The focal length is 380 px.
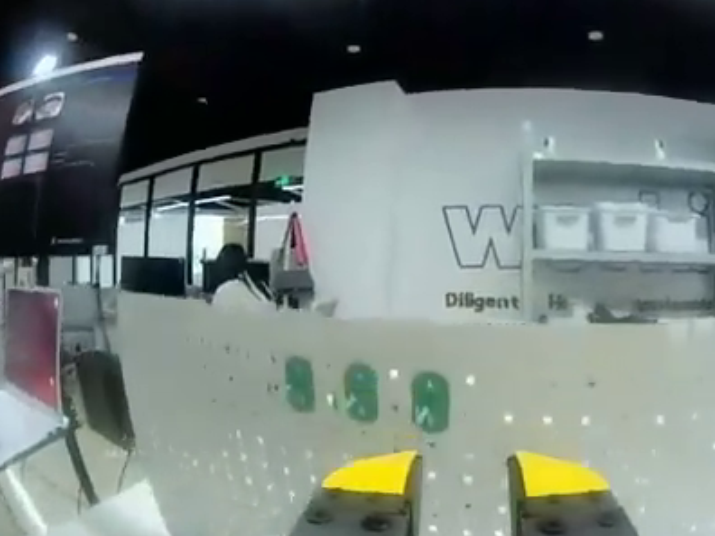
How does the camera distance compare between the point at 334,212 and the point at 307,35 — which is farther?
the point at 334,212

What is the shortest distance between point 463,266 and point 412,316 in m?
0.529

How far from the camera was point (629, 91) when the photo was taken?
2.227m

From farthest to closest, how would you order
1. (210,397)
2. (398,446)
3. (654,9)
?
1. (654,9)
2. (210,397)
3. (398,446)

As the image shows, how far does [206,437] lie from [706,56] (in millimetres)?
3231

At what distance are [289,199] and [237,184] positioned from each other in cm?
79.2

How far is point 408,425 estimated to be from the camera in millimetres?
246

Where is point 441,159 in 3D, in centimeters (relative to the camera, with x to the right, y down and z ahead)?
(60.8, -82.2, 275.0)

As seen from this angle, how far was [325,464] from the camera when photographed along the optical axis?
0.277m

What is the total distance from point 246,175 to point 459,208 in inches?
102.28

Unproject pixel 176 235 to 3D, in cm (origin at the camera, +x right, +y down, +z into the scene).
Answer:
(-247.5, -42.7, 471.1)

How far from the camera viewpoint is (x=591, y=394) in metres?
0.195

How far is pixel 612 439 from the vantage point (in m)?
0.187

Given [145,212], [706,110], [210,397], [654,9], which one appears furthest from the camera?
[145,212]

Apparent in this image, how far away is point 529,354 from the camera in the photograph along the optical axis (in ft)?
0.694

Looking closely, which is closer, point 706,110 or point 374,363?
point 374,363

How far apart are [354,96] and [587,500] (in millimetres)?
3181

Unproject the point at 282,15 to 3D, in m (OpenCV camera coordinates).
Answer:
(-0.621, -1.668, 2.145)

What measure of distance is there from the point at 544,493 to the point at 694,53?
3.071 metres

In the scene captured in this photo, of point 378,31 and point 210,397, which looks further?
point 378,31

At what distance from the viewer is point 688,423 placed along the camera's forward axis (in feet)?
0.536

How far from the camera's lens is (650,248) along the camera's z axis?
1.627 meters

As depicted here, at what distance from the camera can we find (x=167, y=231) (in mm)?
4797
